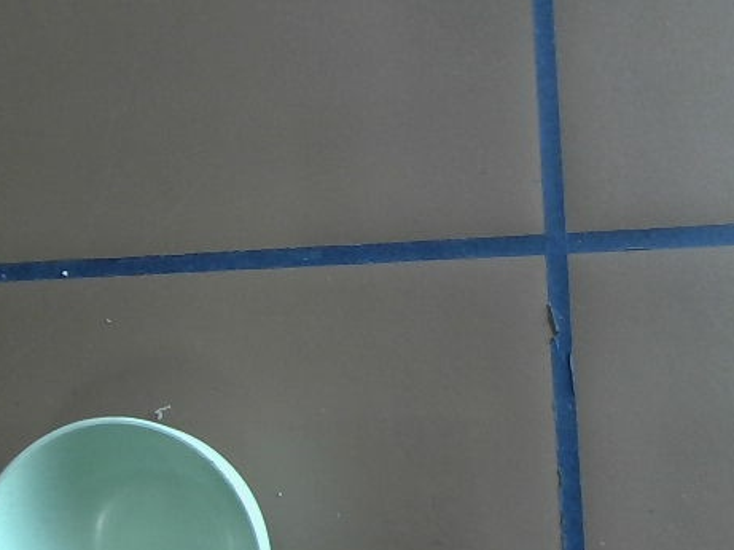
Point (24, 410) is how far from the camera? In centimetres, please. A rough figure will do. 39
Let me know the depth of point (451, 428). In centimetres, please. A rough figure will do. 35
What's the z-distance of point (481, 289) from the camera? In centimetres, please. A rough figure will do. 35
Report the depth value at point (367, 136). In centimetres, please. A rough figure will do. 37
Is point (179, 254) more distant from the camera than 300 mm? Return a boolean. true
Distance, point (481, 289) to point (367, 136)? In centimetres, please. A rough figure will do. 10
